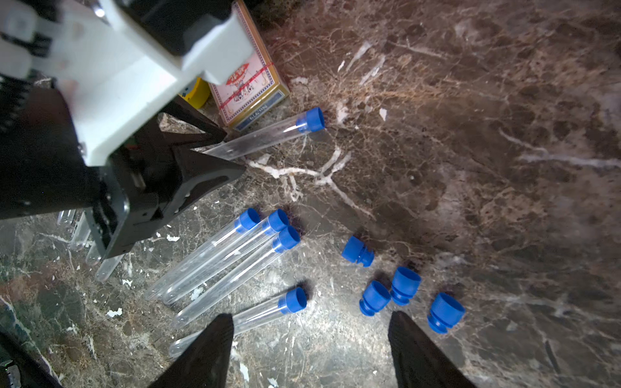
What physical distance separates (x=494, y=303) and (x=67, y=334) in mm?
499

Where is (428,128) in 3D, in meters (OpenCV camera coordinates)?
(0.081, -0.045, 0.147)

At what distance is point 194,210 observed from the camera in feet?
0.735

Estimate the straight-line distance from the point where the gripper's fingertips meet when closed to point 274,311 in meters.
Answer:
0.098

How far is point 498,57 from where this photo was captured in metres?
0.134

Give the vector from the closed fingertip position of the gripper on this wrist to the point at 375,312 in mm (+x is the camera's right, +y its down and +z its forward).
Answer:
(48, 25, 62)

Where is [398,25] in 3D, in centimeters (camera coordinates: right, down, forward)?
(6.5, -11.6, 15.5)

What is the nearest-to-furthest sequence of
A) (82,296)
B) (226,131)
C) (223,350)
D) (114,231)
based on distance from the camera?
(223,350)
(114,231)
(226,131)
(82,296)

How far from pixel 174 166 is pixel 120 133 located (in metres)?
0.032

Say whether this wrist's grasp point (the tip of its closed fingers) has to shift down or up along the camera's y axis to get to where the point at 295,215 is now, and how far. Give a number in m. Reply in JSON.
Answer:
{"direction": "up", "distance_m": 0.038}

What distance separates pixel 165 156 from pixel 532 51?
8.68 inches

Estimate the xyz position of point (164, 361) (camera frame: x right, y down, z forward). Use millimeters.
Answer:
(-155, 164, 235)

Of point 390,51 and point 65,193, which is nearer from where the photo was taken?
point 65,193

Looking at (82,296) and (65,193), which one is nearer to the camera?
(65,193)

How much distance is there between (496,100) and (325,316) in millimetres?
179

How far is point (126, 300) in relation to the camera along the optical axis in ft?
0.851

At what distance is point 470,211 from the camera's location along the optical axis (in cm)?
13.7

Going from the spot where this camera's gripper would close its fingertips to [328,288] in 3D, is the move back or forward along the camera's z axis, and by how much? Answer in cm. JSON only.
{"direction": "forward", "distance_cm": 7.5}

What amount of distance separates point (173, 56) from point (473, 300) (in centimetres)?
19.7

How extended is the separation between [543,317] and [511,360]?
0.098 feet

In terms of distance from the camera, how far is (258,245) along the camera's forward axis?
0.185 metres

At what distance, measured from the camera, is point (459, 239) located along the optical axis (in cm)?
13.9

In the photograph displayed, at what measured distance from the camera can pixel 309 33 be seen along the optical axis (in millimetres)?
180

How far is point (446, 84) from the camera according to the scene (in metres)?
0.143

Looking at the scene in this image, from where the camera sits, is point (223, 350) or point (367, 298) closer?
point (223, 350)

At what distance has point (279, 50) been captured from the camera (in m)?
0.190

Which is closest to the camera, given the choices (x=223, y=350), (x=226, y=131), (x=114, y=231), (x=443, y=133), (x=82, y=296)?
(x=223, y=350)
